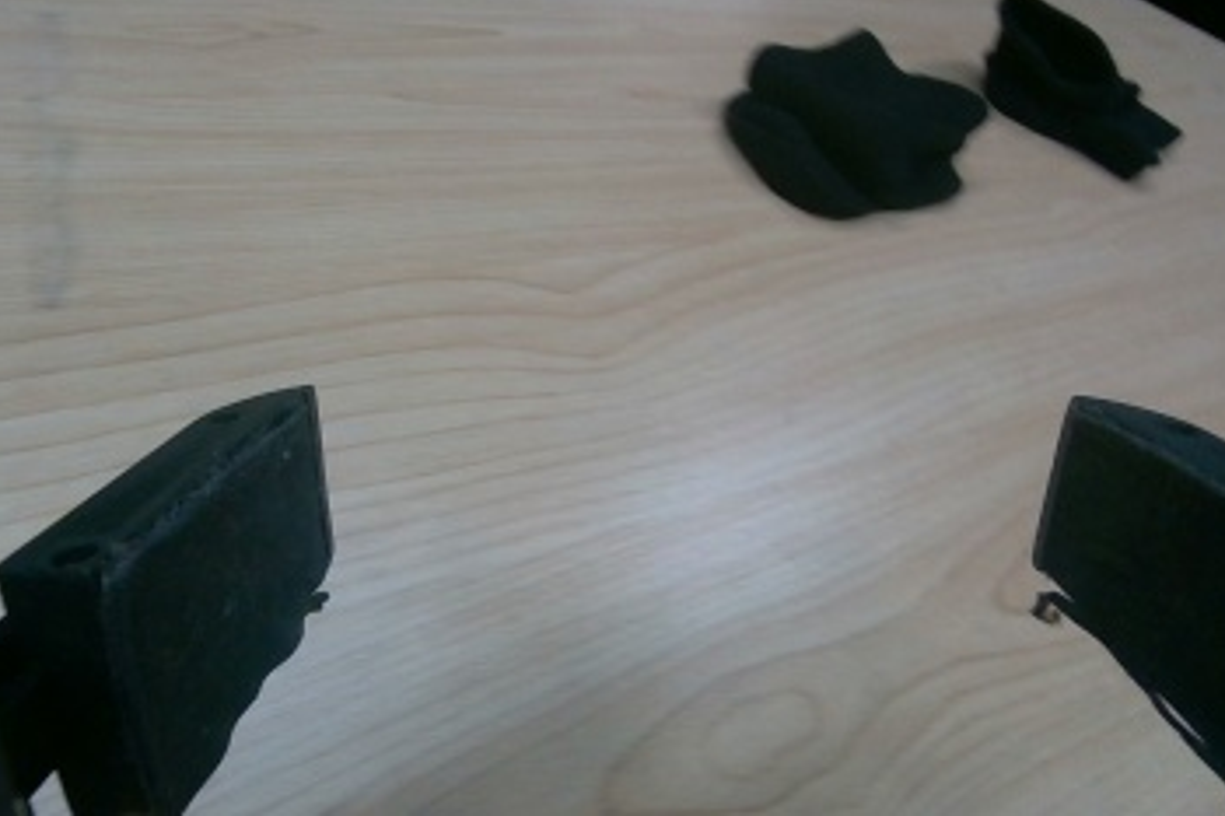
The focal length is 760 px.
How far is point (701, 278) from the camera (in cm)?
22.4
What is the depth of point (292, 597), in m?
0.08
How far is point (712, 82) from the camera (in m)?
0.32
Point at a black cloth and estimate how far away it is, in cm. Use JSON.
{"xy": [1058, 89], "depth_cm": 34.8}
